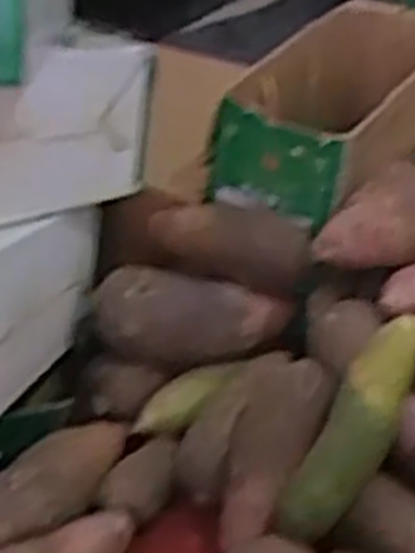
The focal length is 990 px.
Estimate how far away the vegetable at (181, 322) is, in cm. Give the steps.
Edges: (92, 295), (281, 331)
Physical size ≈ 18.0 cm
Size in pixels = √((281 - 92)² + (331 - 295)²) = 192 px
Depth = focal length · physical size / size in pixels = 990 · 18.0 / 192 = 92.8 cm
